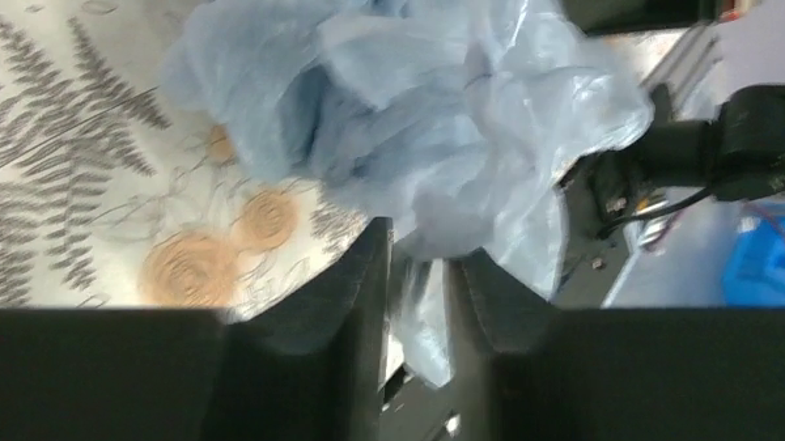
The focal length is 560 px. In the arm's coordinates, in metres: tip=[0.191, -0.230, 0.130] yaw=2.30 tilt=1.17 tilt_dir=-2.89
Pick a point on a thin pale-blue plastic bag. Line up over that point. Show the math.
Thin pale-blue plastic bag: pixel (389, 64)
Where the gripper would land: (209, 213)
Offset right in the image: about -0.003 m
Offset up in the image: about 0.043 m
Image right, in the arm's axes = (cos(yaw), sin(yaw)) = (cos(2.30), sin(2.30)) = (-0.666, 0.746)
Image up, in the arm's axes = (-sin(yaw), cos(yaw)) = (-0.746, -0.666)
Move = offset right * image right + offset up * image up = -0.003 * (-0.666, 0.746) + 0.043 * (-0.746, -0.666) = (-0.030, -0.031) m
Goal = tip + move = (0.191, -0.230) + (-0.030, -0.031) = (0.161, -0.261) m
Distance to move = sqrt((-0.030)^2 + (-0.031)^2) = 0.043 m
Lined up to begin with (within 0.02 m)? 0.043 >= 0.02, so no
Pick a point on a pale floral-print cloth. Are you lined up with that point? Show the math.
Pale floral-print cloth: pixel (64, 195)
Where the gripper would land: (209, 213)
Offset right in the image: about -0.052 m
Offset up in the image: about 0.006 m
Image right, in the arm's axes = (cos(yaw), sin(yaw)) = (cos(2.30), sin(2.30)) = (-0.666, 0.746)
Image up, in the arm's axes = (-sin(yaw), cos(yaw)) = (-0.746, -0.666)
Move = offset right * image right + offset up * image up = -0.052 * (-0.666, 0.746) + 0.006 * (-0.746, -0.666) = (0.030, -0.043) m
Goal = tip + move = (0.191, -0.230) + (0.030, -0.043) = (0.221, -0.273) m
Distance to move = sqrt(0.030^2 + (-0.043)^2) = 0.052 m
Lined up (within 0.02 m)? 0.052 >= 0.02, so no
